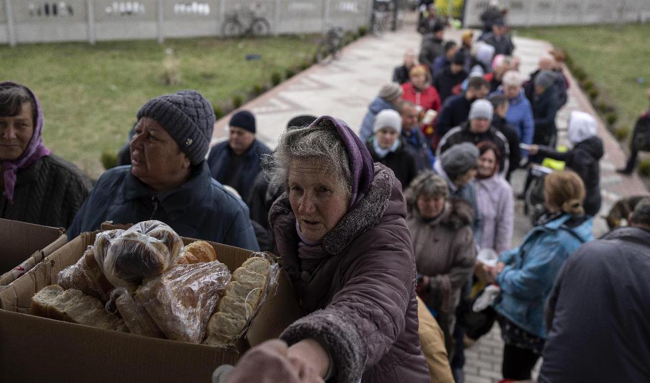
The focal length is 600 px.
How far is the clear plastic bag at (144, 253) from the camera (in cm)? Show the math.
Opposite edges: (93, 251), (183, 251)
Real span ≈ 22.5 cm
Span in pixels = 183 - 93 = 90 px
Distance from the camera = focal length · real span / span in pixels = 600 · 22.5 / 90 = 150.0 cm
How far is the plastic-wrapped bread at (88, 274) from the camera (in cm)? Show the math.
Opposite edges: (71, 264), (106, 303)
Real span ≈ 14.2 cm
Span in pixels = √((106 - 71)² + (303 - 264)²) = 52 px
Distance from the camera = focal length · real span / span in pixels = 600 · 14.2 / 52 = 163.8 cm
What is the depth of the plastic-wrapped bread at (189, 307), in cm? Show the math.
Opposite edges: (135, 295), (222, 294)
Real span ≈ 21.8 cm
Span in pixels = √((222 - 135)² + (295 - 294)²) = 87 px
Distance from the camera = focal length · real span / span in pixels = 600 · 21.8 / 87 = 150.3 cm
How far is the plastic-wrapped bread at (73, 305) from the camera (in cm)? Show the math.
Opposite edges: (30, 307), (127, 327)
Real span ≈ 25.3 cm
Span in pixels = √((127 - 30)² + (327 - 307)²) = 99 px
Distance from the camera = focal length · real span / span in pixels = 600 · 25.3 / 99 = 153.3 cm
